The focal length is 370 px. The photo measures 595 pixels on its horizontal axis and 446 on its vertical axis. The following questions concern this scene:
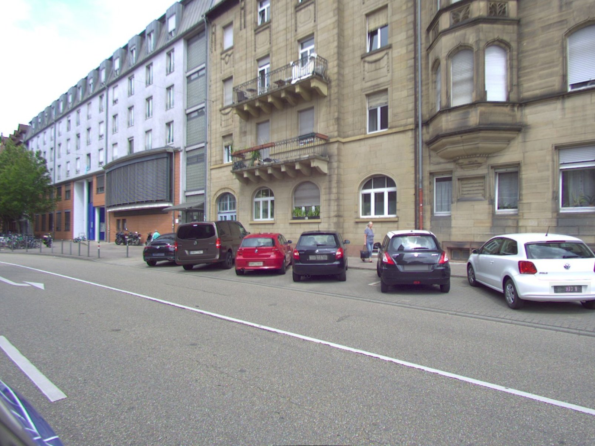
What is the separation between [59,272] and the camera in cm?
1479

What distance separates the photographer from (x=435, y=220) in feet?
46.8

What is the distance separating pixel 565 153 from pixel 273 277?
10255mm

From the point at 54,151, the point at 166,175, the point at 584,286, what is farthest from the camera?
the point at 54,151

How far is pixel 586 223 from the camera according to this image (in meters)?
10.9

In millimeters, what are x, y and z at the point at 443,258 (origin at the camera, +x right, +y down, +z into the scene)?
(3472, 830, 8642)

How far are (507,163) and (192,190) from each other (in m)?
21.1

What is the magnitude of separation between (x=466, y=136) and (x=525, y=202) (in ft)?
9.55

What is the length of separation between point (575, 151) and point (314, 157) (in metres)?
9.78

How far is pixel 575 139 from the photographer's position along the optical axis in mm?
11179

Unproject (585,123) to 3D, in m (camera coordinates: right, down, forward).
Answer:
(8.84, -2.95, 10.96)

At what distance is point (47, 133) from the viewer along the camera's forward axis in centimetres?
5402

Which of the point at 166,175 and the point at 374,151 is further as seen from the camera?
the point at 166,175

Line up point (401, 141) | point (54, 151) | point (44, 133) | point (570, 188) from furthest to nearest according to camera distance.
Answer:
point (44, 133)
point (54, 151)
point (401, 141)
point (570, 188)

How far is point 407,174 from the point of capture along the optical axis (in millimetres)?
15132

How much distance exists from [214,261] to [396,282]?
7503 millimetres

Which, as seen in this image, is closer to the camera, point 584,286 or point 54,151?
point 584,286

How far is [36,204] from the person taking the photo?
1689 inches

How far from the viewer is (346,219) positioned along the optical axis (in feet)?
56.7

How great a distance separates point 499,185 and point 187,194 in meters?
21.3

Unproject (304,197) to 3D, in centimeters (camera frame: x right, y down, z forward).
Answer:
(38, -126, 1887)

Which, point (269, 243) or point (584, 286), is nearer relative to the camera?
point (584, 286)

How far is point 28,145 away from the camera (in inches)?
2469
